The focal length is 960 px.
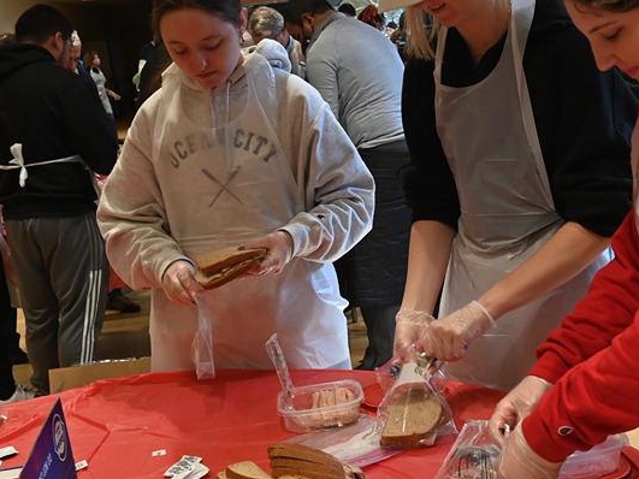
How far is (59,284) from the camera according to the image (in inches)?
158

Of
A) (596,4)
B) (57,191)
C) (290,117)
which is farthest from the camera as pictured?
(57,191)

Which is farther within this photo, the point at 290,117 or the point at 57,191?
the point at 57,191

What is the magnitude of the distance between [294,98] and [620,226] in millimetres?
950

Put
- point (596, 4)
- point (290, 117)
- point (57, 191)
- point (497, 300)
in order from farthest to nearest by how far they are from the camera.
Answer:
point (57, 191) > point (290, 117) > point (497, 300) > point (596, 4)

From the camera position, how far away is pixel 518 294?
5.49 ft

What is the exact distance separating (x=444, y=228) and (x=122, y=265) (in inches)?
30.1

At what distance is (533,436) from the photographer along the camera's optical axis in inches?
48.3

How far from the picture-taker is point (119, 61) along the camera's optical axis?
29.3 m

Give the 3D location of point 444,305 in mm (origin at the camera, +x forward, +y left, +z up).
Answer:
(2058, -272, -142)

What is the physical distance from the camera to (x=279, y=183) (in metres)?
2.25

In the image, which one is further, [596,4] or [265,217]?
[265,217]

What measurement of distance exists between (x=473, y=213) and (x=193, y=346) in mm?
738

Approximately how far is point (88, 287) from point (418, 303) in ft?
7.95

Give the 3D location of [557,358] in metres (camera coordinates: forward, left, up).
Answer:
(1.42, -0.36, -0.18)

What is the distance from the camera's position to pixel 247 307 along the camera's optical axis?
88.9 inches

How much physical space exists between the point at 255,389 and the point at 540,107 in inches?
31.9

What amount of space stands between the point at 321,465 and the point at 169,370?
995 mm

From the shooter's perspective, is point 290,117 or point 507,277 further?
point 290,117

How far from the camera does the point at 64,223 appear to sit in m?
3.95

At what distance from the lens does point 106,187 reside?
2.33 meters

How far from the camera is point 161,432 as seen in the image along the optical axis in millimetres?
1812

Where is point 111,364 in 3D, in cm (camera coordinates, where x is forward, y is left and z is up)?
(240, 50, -30)
